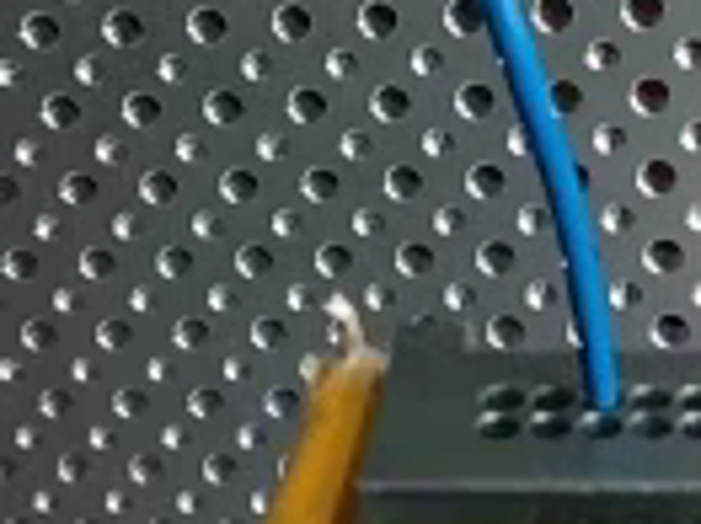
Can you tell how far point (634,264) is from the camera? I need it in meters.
About 0.37 m.

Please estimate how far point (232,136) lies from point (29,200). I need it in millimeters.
Roughly 56 mm in a straight line.

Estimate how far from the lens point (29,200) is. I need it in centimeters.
That's 41 cm.

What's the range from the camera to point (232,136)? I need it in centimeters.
Depth: 38 cm.

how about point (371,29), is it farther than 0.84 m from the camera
No

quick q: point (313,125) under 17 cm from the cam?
No

